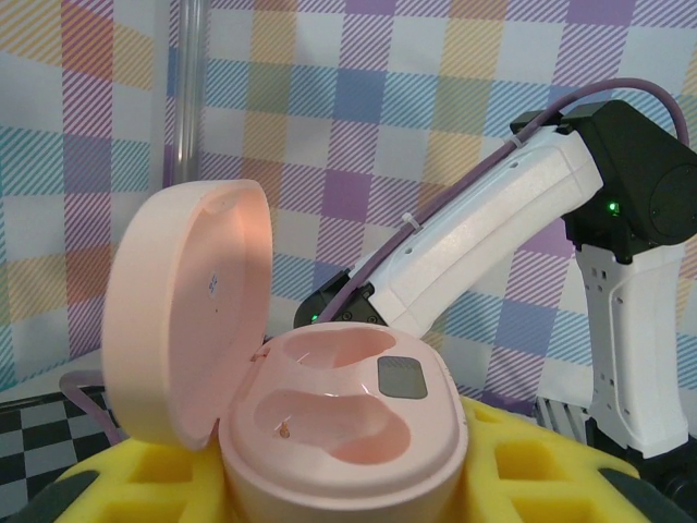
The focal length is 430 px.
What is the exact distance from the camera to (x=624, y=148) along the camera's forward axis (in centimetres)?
27.2

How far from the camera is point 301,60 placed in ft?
2.531

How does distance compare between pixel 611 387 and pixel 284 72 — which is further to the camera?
pixel 284 72

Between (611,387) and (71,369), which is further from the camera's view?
(71,369)

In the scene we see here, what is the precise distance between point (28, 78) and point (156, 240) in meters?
0.677

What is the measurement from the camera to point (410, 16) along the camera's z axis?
70.6cm

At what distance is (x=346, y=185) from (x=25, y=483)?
606mm

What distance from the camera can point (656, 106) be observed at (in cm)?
62.9

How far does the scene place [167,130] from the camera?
0.817 m

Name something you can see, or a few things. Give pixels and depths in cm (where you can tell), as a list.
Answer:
- green lamp [613, 205]: 30.2 cm
- lilac cable [619, 83]

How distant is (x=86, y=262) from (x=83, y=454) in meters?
0.373

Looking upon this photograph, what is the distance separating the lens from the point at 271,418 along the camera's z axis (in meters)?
0.067

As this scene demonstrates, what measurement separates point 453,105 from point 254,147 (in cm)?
37.7

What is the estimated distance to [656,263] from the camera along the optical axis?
31.6cm

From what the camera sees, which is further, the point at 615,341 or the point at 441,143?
the point at 441,143

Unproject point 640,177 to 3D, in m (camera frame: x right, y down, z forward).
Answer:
(0.197, -0.057, 0.279)

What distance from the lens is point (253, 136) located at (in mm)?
824

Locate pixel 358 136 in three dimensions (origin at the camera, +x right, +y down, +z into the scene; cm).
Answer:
(3.0, -22.6, 76.6)
